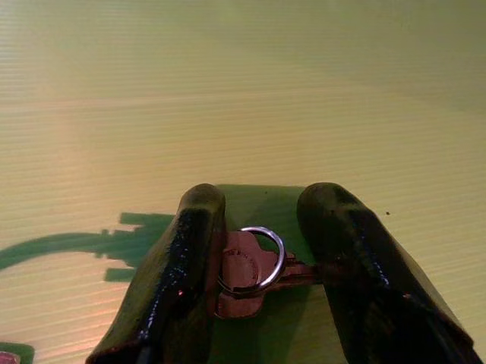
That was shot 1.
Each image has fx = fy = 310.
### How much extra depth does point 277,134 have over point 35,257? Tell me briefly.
Roughly 1.4 inches.

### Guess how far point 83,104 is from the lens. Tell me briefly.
Somewhere near 4.7 inches.

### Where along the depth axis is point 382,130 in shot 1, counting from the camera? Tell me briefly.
Roughly 5.3 inches.

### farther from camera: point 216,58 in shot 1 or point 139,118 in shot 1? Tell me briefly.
Point 216,58 in shot 1 is farther.

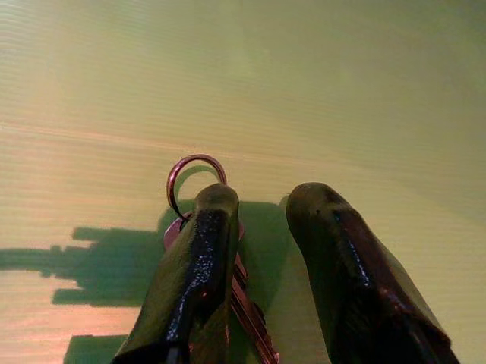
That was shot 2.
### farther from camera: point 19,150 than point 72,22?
no

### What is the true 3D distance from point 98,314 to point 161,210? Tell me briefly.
approx 1.5 inches

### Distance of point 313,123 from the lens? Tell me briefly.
Close to 5.9 inches.

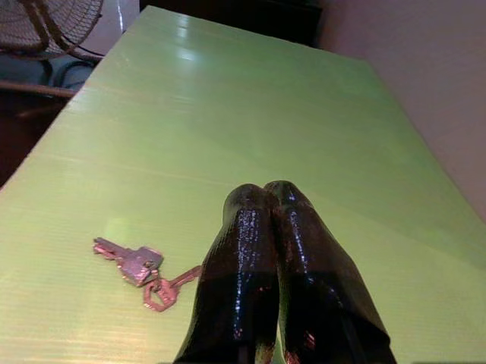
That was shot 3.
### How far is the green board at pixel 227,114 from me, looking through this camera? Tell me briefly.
Around 15.4 inches.

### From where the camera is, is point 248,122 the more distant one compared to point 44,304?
yes

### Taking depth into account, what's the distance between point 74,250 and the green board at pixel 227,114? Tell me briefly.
About 9.7 inches apart.

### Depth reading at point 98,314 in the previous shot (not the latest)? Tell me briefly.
Somewhere near 3.7 inches.

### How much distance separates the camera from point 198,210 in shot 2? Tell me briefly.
I'd say 3.4 inches.

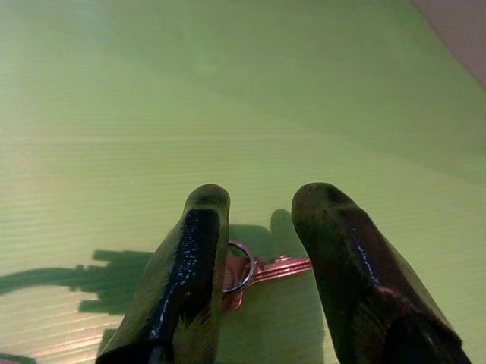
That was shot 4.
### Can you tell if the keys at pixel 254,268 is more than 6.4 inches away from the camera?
no

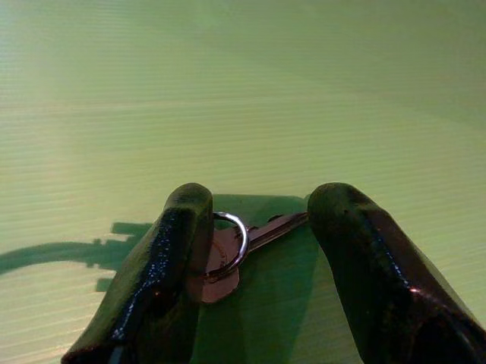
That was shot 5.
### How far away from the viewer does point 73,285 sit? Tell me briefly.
Depth: 3.5 inches.

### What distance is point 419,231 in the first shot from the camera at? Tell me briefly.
Close to 4.4 inches.

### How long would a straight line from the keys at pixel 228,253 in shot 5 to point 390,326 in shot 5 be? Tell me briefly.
roughly 2.1 inches

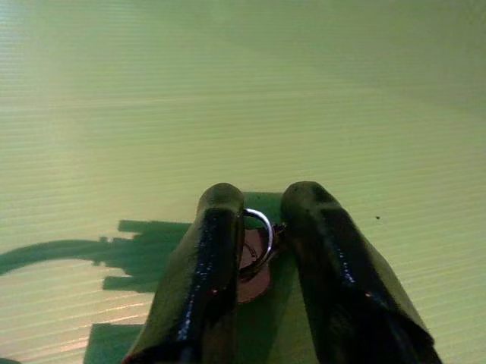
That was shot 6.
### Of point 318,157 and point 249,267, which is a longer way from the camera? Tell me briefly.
It's point 318,157.

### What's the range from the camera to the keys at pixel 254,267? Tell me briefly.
Depth: 3.8 inches.

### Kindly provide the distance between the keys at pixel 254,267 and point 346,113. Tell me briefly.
Just about 3.5 inches.

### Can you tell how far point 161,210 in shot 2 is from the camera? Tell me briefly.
Maybe 4.4 inches.

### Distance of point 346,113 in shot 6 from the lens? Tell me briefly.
Roughly 5.7 inches from the viewpoint.

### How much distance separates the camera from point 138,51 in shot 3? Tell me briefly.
I'd estimate 18.1 inches.

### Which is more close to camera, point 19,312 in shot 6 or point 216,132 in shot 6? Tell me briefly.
Point 19,312 in shot 6, it seems.

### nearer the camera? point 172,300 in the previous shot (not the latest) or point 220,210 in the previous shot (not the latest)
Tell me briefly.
Point 172,300 in the previous shot (not the latest) is the nearer one.

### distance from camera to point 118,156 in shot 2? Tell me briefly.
The depth is 4.6 inches.

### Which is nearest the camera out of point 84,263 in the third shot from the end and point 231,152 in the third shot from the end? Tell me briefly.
Point 84,263 in the third shot from the end is nearer.

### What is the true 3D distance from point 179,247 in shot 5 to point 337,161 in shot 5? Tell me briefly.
Roughly 3.2 inches in a straight line.

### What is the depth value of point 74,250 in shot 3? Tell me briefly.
About 8.3 inches.

